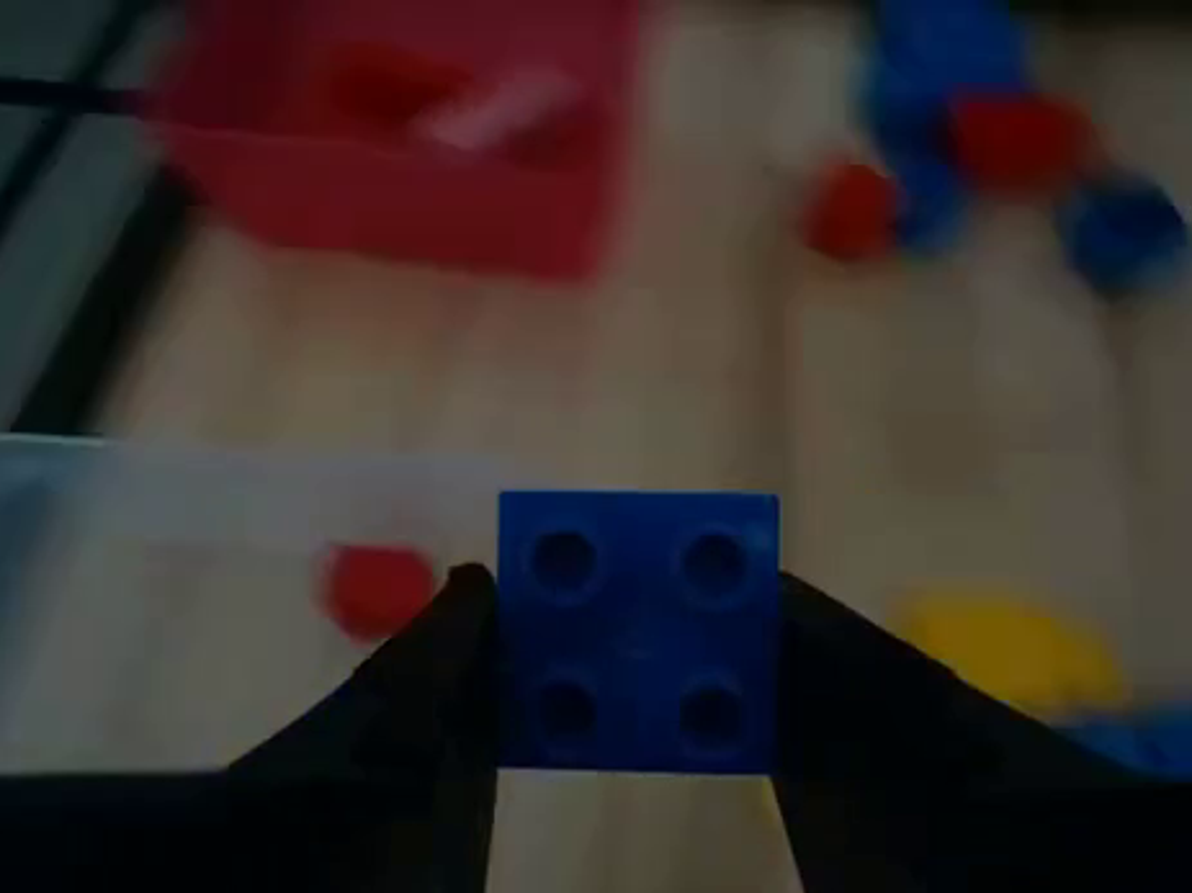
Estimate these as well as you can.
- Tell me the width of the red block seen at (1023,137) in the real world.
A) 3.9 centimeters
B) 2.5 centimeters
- A
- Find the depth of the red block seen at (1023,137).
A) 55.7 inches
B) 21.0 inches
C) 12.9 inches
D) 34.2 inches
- C
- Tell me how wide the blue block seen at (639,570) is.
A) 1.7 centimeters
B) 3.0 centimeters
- B
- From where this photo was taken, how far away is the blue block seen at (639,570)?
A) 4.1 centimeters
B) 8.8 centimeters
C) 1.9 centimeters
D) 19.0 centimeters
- B
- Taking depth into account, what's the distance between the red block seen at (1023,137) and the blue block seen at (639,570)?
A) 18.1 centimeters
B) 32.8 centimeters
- B
